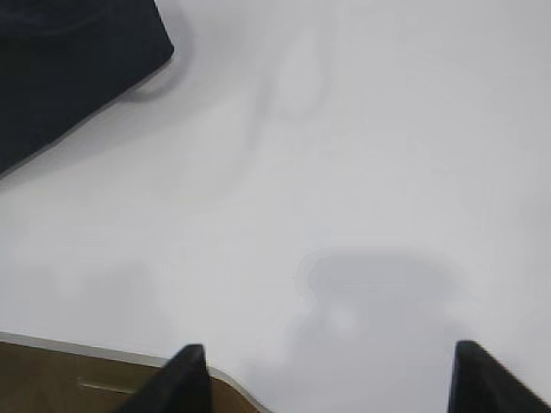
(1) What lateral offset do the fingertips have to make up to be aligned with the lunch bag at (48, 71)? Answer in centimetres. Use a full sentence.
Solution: The lateral move that lines the hand up with the lunch bag at (48, 71) is 19.0cm to the left.
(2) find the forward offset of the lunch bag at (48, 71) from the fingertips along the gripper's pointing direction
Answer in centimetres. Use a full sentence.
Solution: In the pointing direction, the distance still to close between the jaws and the lunch bag at (48, 71) is 33.6cm.
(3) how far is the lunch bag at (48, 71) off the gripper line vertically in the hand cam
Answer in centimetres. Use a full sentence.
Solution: In the wrist view, the vertical jog that puts the tool tip in line with the lunch bag at (48, 71) is 2.6cm up.
